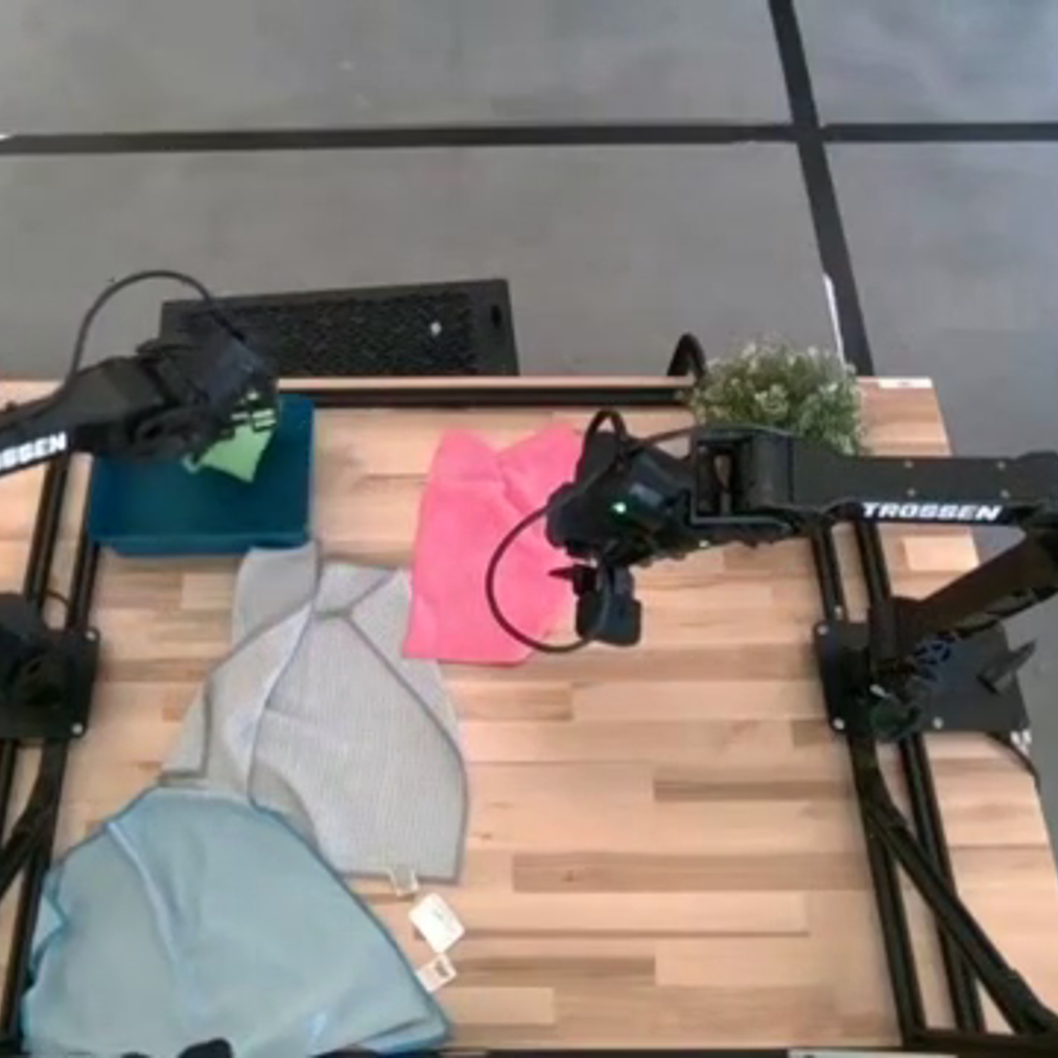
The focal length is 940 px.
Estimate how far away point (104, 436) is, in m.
0.763
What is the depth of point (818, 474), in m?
0.672
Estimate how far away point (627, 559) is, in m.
0.804
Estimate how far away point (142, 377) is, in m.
0.784
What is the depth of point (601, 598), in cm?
79.5
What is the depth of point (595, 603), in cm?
79.5
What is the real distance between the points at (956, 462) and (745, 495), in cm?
14.8
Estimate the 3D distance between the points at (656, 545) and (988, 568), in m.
0.290
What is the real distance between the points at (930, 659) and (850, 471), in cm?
31.7
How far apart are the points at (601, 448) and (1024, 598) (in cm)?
37.8
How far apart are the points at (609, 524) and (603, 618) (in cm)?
8.1
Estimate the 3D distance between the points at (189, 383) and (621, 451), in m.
0.381
